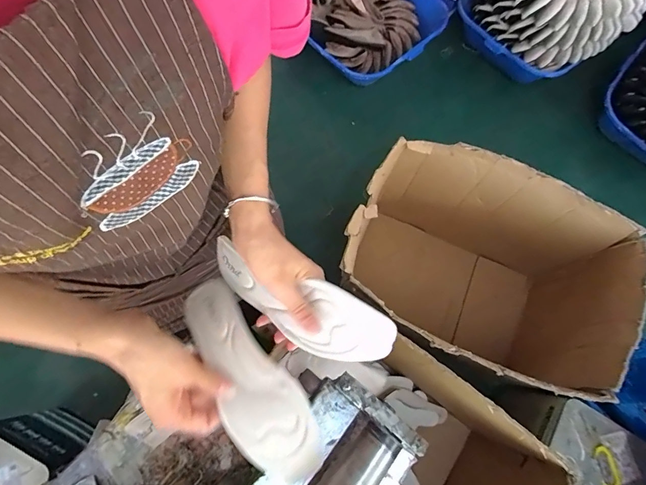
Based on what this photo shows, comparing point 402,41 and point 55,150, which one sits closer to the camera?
point 55,150

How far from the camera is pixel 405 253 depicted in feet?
4.521

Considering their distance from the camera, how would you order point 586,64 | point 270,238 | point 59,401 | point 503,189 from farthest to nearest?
point 586,64 → point 59,401 → point 503,189 → point 270,238

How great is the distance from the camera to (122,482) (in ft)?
1.822

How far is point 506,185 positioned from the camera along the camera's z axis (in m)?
1.035

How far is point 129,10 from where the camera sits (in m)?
0.185

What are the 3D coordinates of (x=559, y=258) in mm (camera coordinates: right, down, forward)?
(726, 47, 1199)

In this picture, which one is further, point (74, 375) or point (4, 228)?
point (74, 375)

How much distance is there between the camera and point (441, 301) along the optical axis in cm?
133.2

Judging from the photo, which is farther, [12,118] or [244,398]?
[244,398]

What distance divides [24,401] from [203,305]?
118.3cm

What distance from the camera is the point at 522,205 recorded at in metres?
1.064

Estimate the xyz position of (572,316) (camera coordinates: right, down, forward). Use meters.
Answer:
(0.680, 0.203, 1.072)

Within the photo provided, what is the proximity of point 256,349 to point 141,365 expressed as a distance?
111 millimetres

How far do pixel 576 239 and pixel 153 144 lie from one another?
3.952ft

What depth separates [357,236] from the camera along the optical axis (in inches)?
36.02

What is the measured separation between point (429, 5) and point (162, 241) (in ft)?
5.646

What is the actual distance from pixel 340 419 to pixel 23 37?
389 millimetres

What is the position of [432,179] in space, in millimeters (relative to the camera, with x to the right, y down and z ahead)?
(329, -189, 1164)

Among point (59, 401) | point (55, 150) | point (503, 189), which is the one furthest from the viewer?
point (59, 401)

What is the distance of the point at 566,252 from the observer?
117.3 centimetres

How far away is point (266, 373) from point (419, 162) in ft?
2.853

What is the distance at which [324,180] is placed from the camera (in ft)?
4.954
